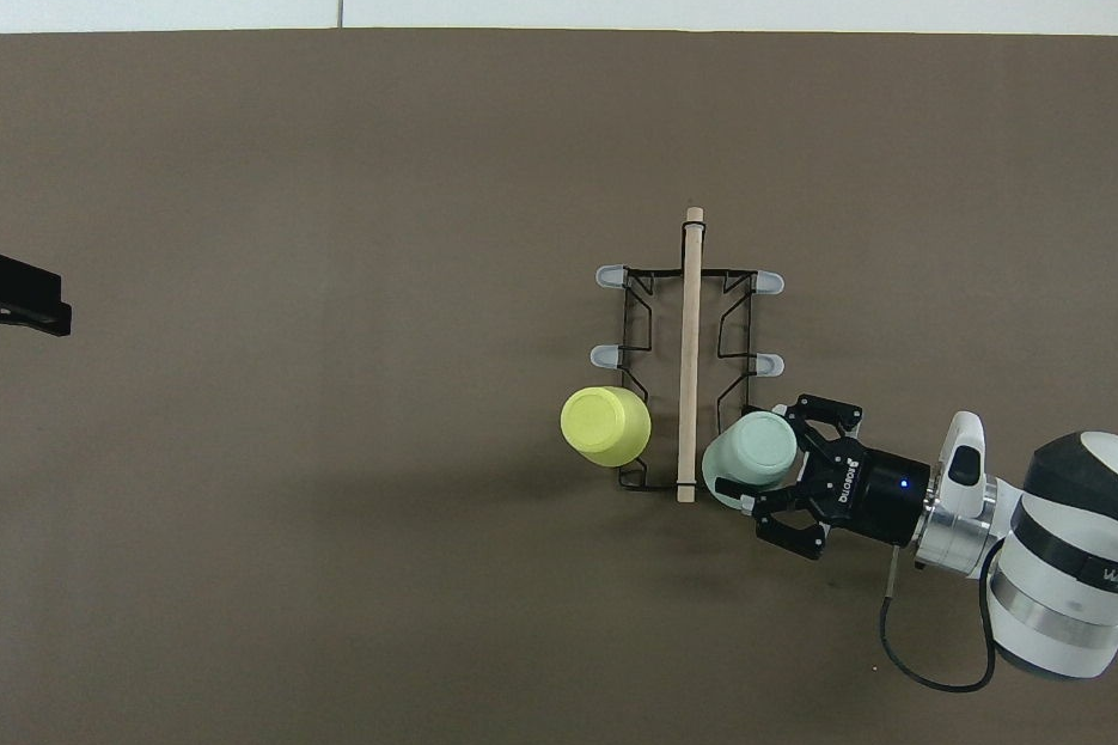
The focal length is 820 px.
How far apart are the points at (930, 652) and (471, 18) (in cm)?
83.2
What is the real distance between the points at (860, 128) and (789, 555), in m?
0.46
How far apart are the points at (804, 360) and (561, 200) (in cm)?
31.1
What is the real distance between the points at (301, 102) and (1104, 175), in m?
0.87
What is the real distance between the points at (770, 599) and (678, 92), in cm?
54.7
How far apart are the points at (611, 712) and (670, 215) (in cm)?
51.2
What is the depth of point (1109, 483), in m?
0.52
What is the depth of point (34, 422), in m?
0.85
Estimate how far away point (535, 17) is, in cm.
90.3
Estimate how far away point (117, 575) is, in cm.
83.2
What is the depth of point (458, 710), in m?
0.82
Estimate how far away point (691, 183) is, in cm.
88.2
